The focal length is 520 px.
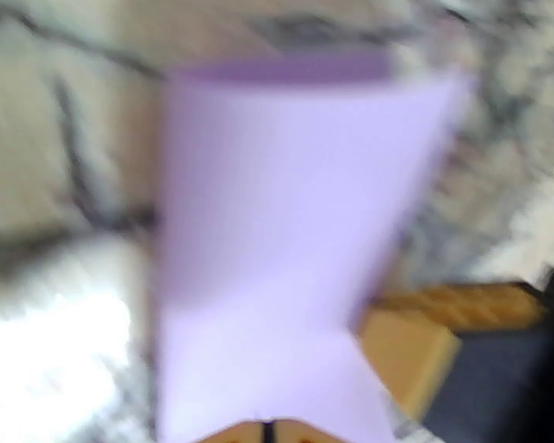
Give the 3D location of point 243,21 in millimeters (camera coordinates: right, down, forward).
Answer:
(-8, -49, 120)

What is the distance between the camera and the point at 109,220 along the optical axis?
0.372ft

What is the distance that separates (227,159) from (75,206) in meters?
0.04

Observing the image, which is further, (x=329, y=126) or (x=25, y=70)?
(x=329, y=126)

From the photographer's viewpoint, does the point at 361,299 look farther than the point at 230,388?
Yes

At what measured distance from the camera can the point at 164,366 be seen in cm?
13.7

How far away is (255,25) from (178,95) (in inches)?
1.08

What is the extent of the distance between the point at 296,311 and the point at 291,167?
0.05 meters

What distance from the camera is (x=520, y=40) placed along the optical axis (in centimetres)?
22.2

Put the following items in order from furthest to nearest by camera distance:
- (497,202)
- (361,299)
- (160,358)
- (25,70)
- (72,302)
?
(497,202) → (361,299) → (160,358) → (72,302) → (25,70)

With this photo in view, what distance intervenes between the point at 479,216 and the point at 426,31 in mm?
104

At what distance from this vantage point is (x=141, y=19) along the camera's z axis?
103mm

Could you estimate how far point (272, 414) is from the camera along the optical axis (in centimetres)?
17.5

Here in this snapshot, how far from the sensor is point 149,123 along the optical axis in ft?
0.37

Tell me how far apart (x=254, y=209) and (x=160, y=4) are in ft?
0.19

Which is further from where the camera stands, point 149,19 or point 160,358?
point 160,358

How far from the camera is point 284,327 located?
0.537ft

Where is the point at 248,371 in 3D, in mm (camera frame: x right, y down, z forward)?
(-9, 47, 159)

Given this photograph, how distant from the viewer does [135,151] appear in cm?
11.3

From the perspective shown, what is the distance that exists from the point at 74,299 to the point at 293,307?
0.238ft

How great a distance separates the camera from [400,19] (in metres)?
0.16

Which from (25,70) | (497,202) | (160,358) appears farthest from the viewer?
(497,202)

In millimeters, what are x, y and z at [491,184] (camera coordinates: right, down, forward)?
(105, -17, 237)
